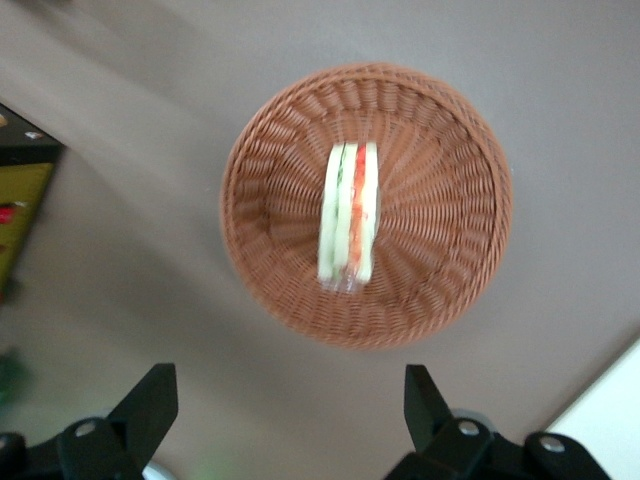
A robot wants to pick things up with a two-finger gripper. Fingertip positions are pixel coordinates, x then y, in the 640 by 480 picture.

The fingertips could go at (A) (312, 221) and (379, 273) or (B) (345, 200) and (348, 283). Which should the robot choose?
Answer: A

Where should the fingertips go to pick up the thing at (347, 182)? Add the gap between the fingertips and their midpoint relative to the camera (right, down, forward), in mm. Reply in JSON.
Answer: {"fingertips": [[305, 245], [390, 240]], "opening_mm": 79, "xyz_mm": [23, -2, 360]}

